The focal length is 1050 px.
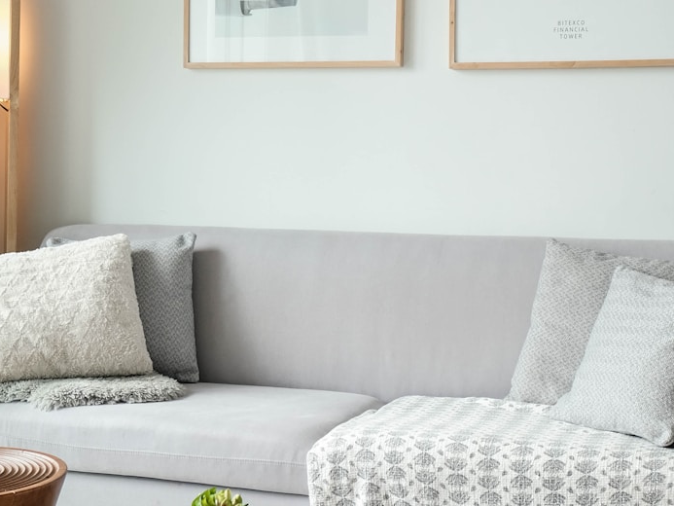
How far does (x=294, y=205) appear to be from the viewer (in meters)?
3.30

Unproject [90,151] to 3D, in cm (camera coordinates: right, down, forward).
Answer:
(-82, -34, 349)

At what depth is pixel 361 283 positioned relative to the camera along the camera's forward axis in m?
2.96

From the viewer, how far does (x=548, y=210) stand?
306cm

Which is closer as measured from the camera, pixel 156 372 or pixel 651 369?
pixel 651 369

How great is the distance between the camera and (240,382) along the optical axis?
9.96ft

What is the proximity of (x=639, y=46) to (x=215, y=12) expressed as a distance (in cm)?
131

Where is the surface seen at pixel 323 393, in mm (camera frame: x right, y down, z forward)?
(-37, 378, 2813)

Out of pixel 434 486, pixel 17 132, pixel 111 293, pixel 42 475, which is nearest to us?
pixel 42 475

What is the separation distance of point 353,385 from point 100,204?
3.75 feet

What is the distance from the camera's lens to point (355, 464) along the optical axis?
87.7 inches

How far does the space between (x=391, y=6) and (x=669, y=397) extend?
152cm

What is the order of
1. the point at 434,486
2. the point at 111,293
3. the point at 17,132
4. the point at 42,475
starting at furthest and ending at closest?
the point at 17,132, the point at 111,293, the point at 434,486, the point at 42,475

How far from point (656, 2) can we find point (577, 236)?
690mm

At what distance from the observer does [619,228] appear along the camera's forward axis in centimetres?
301

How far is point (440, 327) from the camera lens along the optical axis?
2875mm

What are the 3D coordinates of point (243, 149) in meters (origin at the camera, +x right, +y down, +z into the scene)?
(-0.30, -0.33, 3.34)

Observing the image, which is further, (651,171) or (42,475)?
(651,171)

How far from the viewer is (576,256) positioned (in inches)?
107

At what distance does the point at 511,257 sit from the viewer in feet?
9.40

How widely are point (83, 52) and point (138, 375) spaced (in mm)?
1232

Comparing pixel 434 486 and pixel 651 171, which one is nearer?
pixel 434 486

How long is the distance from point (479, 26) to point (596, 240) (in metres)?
0.73
